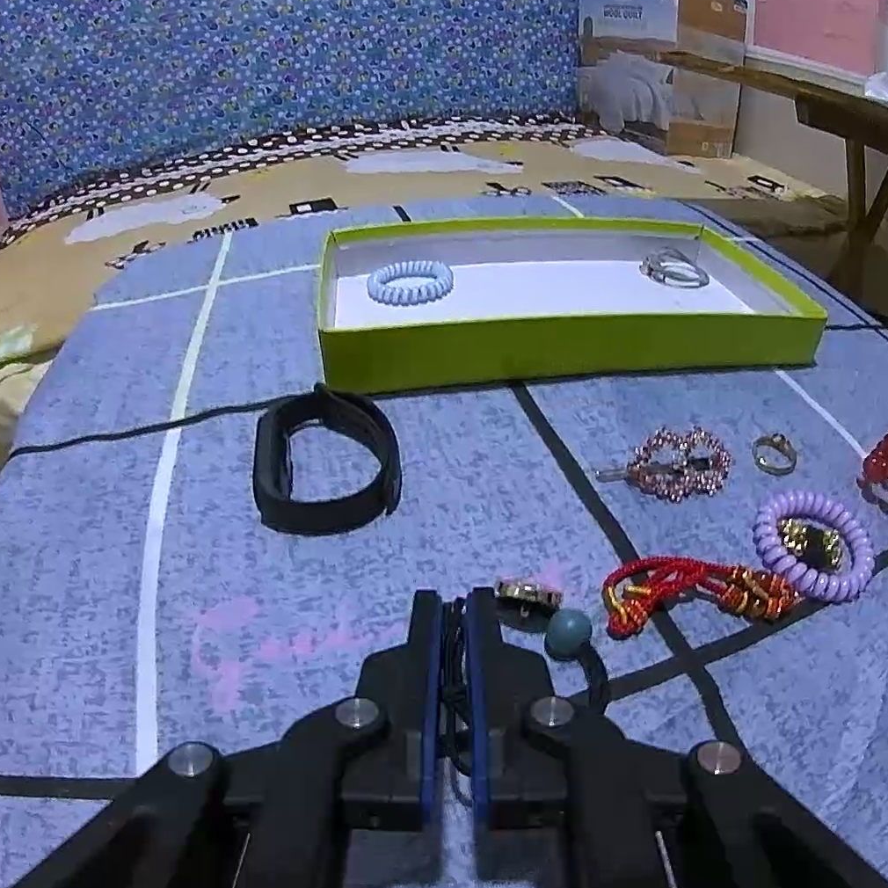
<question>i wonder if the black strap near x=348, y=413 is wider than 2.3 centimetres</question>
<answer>yep</answer>
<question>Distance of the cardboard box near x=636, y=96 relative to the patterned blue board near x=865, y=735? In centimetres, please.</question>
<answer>They're about 151.1 centimetres apart.</answer>
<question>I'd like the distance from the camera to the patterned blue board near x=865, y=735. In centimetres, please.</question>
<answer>Looks like 11.2 centimetres.</answer>
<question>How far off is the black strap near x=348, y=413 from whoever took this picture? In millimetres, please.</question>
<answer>It's about 214 millimetres away.</answer>
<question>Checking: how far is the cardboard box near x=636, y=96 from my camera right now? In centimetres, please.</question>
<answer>Close to 112.8 centimetres.</answer>
